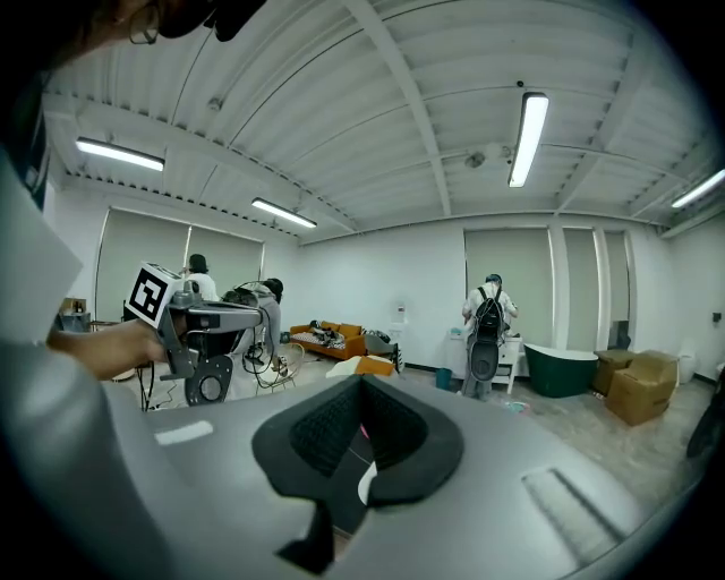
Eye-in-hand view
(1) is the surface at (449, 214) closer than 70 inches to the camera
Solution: No.
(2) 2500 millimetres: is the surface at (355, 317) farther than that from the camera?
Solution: Yes.
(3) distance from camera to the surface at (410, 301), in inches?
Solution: 123.3
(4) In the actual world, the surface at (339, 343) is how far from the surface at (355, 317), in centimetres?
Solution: 73.3
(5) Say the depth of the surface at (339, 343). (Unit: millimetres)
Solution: 3218
